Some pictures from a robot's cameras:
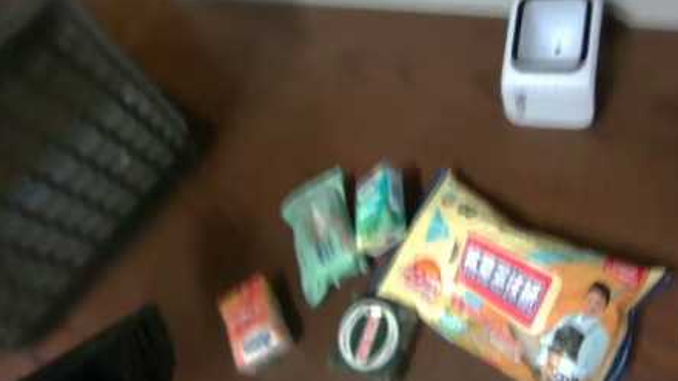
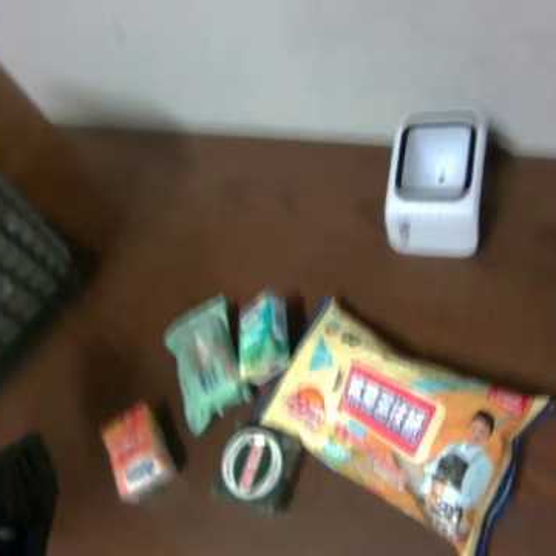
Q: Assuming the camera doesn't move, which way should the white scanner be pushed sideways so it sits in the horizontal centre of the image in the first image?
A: left
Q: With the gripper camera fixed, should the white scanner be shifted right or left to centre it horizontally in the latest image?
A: left
